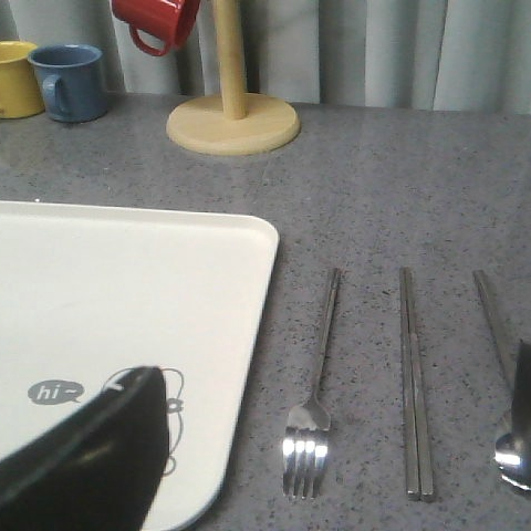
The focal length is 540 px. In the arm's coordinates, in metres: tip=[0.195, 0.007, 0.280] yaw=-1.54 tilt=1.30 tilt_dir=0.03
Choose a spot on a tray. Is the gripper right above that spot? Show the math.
Tray: at (97, 292)
Going straight down, the gripper lands: below the image
Error right in the image ≈ -0.176 m
Error up in the image ≈ 0.227 m
Image right, in the arm's axes = (cos(yaw), sin(yaw)) = (cos(-1.54), sin(-1.54)) = (0.031, -1.000)
Image up, in the arm's axes = (-sin(yaw), cos(yaw)) = (1.000, 0.031)
Move = error right × image right + error up × image up = -0.176 × (0.031, -1.000) + 0.227 × (1.000, 0.031) = (0.222, 0.183) m
New position = tip + move = (0.195, 0.007) + (0.222, 0.183) = (0.417, 0.190) m
Length of the move = √(0.222² + 0.183²) = 0.288 m
Lined up (within 0.02 m)? 0.288 ≥ 0.02, so no
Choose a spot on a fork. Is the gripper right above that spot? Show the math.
Fork: at (309, 419)
Going straight down, the gripper lands: below the image
Error right in the image ≈ -0.020 m
Error up in the image ≈ 0.120 m
Image right, in the arm's axes = (cos(yaw), sin(yaw)) = (cos(-1.54), sin(-1.54)) = (0.031, -1.000)
Image up, in the arm's axes = (-sin(yaw), cos(yaw)) = (1.000, 0.031)
Move = error right × image right + error up × image up = -0.020 × (0.031, -1.000) + 0.120 × (1.000, 0.031) = (0.119, 0.024) m
New position = tip + move = (0.195, 0.007) + (0.119, 0.024) = (0.314, 0.031) m
Length of the move = √(0.119² + 0.024²) = 0.121 m
Lined up (within 0.02 m)? 0.121 ≥ 0.02, so no
